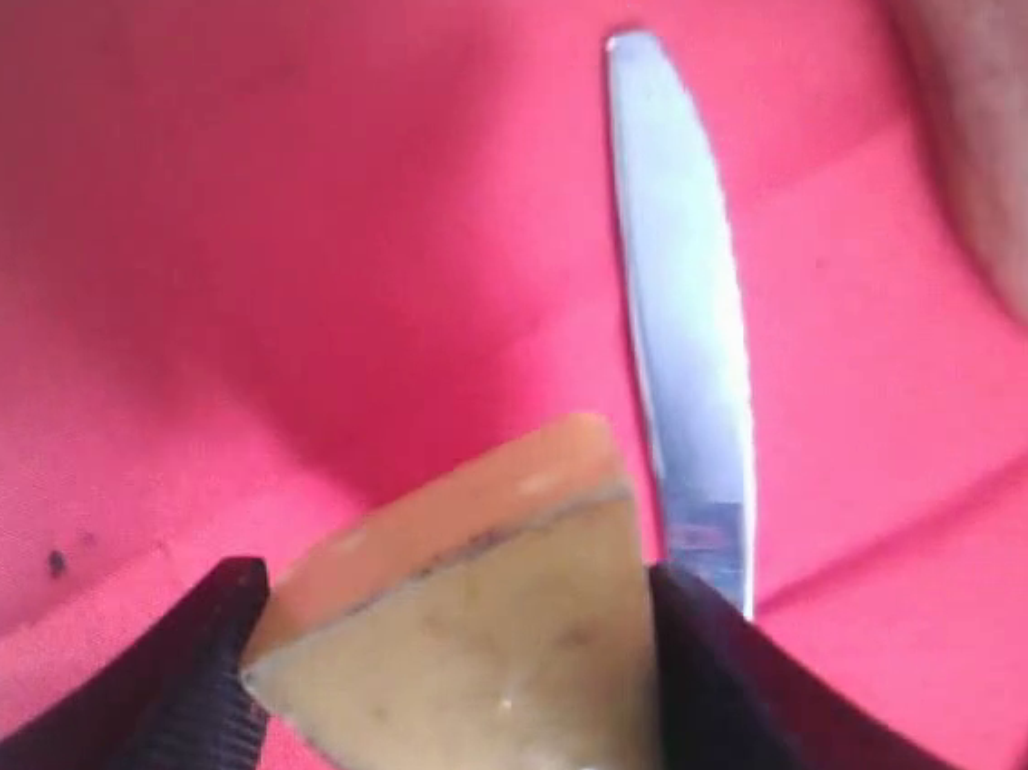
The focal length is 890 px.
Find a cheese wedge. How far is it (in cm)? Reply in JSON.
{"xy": [459, 647], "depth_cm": 9.5}
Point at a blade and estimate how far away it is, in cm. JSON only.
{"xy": [684, 308], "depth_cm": 14.1}
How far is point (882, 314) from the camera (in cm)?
14.2
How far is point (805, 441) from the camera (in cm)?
14.5
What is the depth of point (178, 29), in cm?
13.6
